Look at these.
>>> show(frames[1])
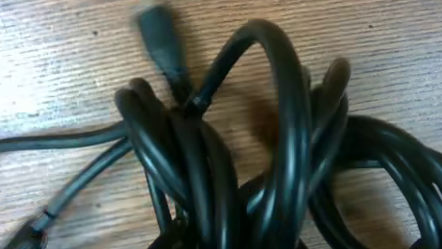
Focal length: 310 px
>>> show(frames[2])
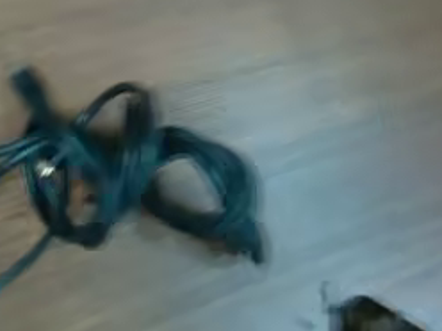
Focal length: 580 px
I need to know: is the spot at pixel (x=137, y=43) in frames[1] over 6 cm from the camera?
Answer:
Yes
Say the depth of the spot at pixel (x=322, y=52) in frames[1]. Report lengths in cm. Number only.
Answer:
13.9
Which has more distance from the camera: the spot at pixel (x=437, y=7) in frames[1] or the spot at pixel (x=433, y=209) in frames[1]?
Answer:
spot at pixel (x=437, y=7) in frames[1]
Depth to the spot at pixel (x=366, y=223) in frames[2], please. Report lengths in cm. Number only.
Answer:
44.6
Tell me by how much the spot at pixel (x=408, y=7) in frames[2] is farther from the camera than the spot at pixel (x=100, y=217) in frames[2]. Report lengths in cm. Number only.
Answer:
17.4
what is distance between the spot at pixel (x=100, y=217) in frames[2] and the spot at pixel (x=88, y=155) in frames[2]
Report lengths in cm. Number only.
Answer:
3.6
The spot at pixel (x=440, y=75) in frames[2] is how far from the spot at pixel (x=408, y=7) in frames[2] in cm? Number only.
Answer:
6.0
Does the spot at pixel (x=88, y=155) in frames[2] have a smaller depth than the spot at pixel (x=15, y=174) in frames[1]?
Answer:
No
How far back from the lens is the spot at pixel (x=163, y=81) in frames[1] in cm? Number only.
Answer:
13.8
